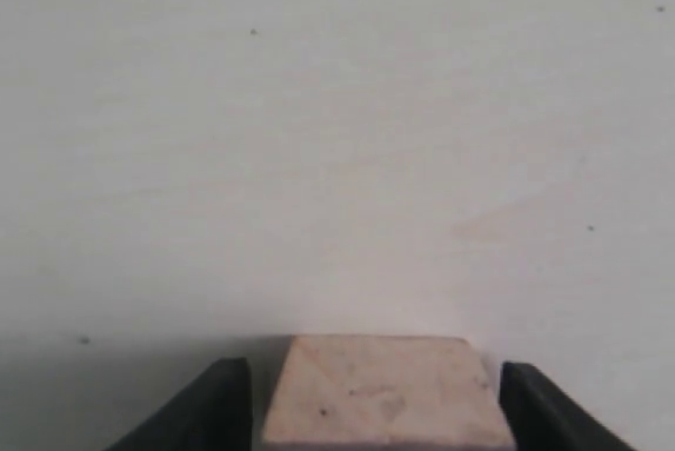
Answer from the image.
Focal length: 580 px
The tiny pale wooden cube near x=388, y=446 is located 3 cm from the end effector's fingertips.
